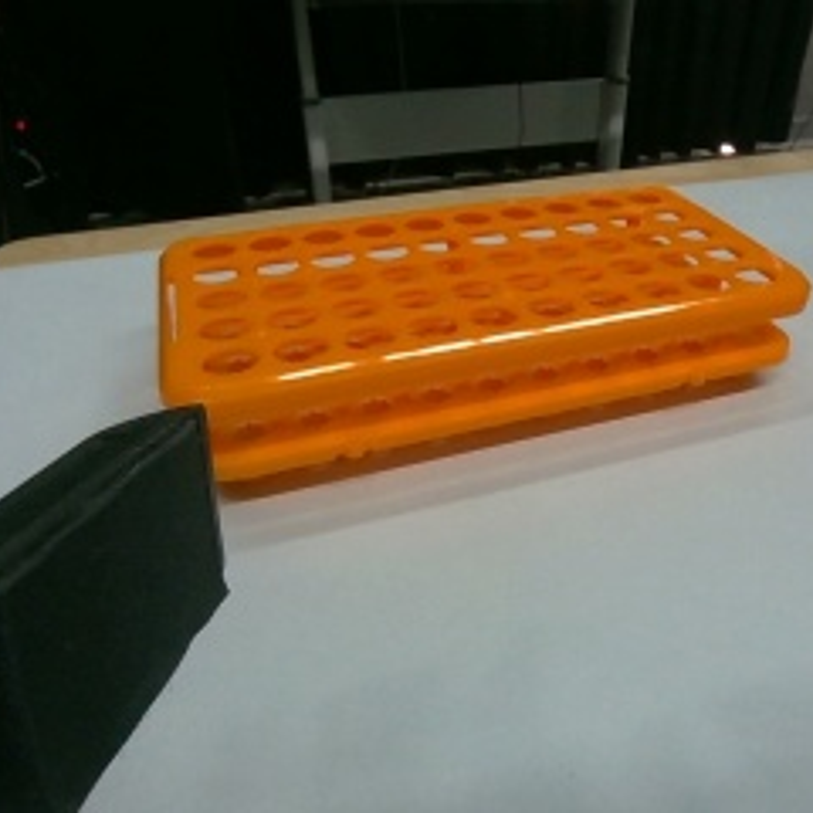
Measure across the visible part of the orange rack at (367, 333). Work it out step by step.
Actual span ≈ 23.9 cm
Opposite edges: (162, 366), (807, 287)
Apparent span = sqrt((807 - 162)^2 + (366 - 287)^2) = 650 px
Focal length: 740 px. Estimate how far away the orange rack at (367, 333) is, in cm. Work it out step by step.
Distance from the camera = focal length * actual span / apparent span = 740 * 23.9 / 650 = 27.2 cm
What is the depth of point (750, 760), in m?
0.182
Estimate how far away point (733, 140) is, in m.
2.565
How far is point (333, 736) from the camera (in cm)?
18.5
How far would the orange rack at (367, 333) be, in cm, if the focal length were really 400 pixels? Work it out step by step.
Distance from the camera = focal length * actual span / apparent span = 400 * 23.9 / 650 = 14.7 cm
